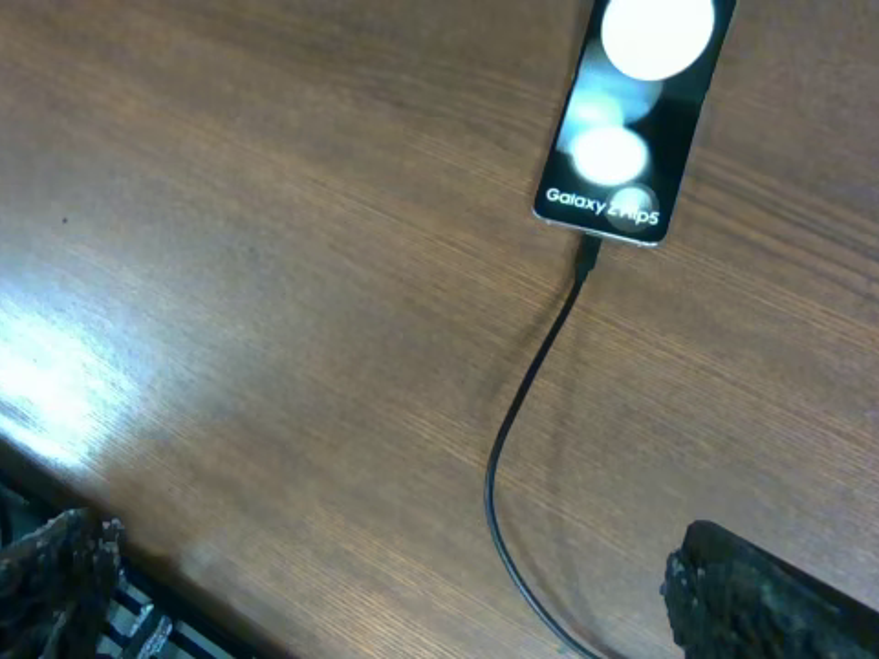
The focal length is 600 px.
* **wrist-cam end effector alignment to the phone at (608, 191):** 11.3cm to the right, 0.5cm up
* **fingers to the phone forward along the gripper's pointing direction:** 25.4cm
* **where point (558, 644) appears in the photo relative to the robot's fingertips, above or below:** below
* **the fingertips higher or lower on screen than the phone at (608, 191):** lower
